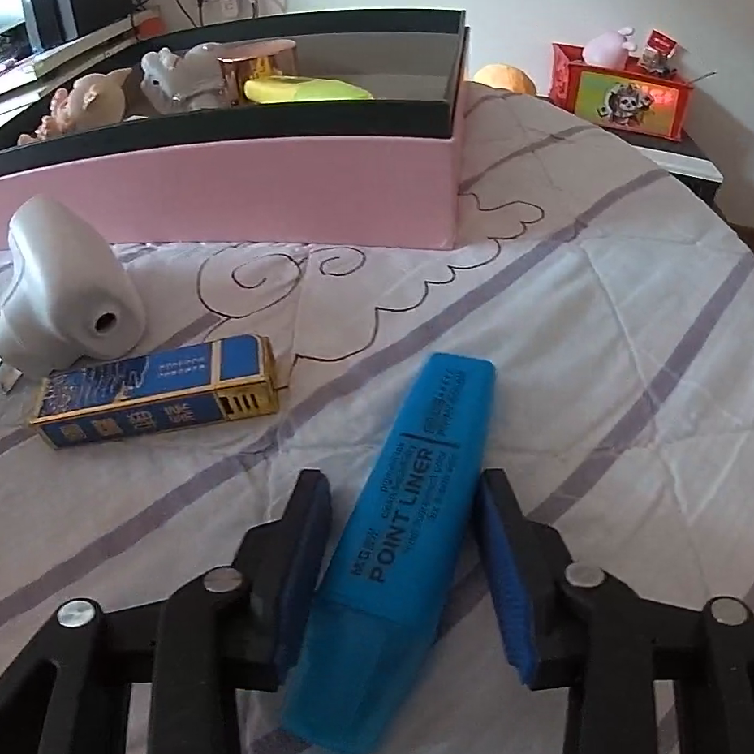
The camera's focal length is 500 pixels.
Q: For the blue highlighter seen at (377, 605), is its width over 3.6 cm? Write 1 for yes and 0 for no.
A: 0
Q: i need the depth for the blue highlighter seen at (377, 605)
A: 8.9 cm
